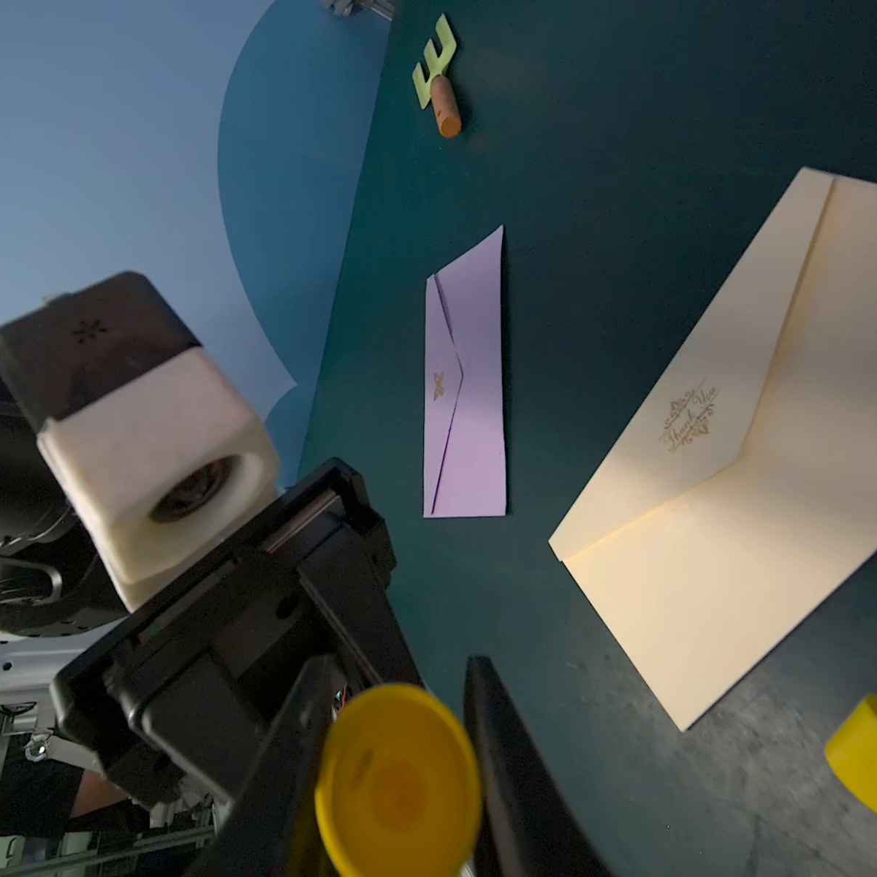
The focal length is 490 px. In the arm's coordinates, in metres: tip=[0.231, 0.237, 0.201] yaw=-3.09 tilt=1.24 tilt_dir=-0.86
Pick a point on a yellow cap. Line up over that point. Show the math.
Yellow cap: pixel (400, 780)
Spot straight below the gripper: (852, 662)
Gap right in the picture ≈ 0.014 m (as if seen from straight overhead; perspective puts the point's pixel left of the landing spot)
Gap up in the picture ≈ -0.009 m
Picture right, in the arm's axes = (cos(yaw), sin(yaw)) = (cos(-3.09), sin(-3.09)) = (-0.999, -0.052)
Picture up, in the arm's axes = (-sin(yaw), cos(yaw)) = (0.052, -0.999)
Move = gap right × picture right + gap up × picture up = 0.014 × (-0.999, -0.052) + (-0.009) × (0.052, -0.999) = (-0.014, 0.008) m
New position = tip + move = (0.231, 0.237) + (-0.014, 0.008) = (0.217, 0.245) m
Length of the move = √((-0.014)² + 0.008²) = 0.016 m
Already lined up (within 0.02 m)? 0.016 < 0.02, so yes
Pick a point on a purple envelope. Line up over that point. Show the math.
Purple envelope: pixel (464, 433)
Spot straight below the gripper: (852, 662)
Gap right in the picture ≈ -0.214 m
Gap up in the picture ≈ 0.149 m
Picture right, in the arm's axes = (cos(yaw), sin(yaw)) = (cos(-3.09), sin(-3.09)) = (-0.999, -0.052)
Picture up, in the arm's axes = (-sin(yaw), cos(yaw)) = (0.052, -0.999)
Move = gap right × picture right + gap up × picture up = -0.214 × (-0.999, -0.052) + 0.149 × (0.052, -0.999) = (0.222, -0.138) m
New position = tip + move = (0.231, 0.237) + (0.222, -0.138) = (0.453, 0.099) m
Length of the move = √(0.222² + (-0.138)²) = 0.261 m
Already lined up (within 0.02 m)? 0.261 ≥ 0.02, so no
